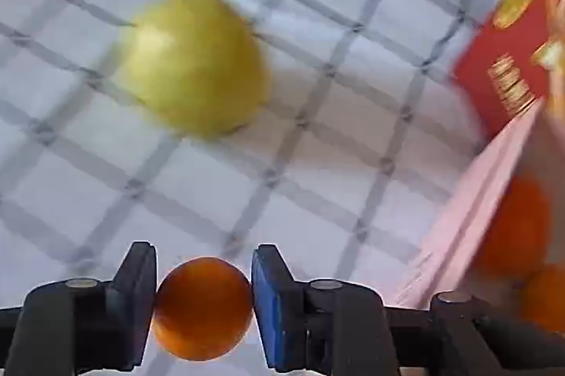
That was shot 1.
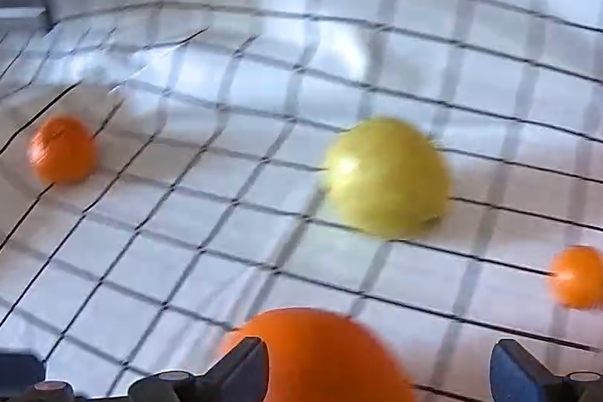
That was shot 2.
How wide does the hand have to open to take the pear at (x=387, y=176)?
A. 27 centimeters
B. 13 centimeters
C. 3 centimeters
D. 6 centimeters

D

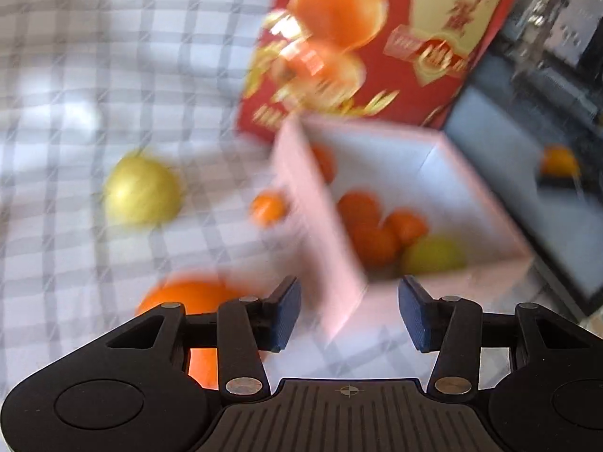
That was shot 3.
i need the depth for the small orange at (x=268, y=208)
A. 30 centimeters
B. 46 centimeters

A

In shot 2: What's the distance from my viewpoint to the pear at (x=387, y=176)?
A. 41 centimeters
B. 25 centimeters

B

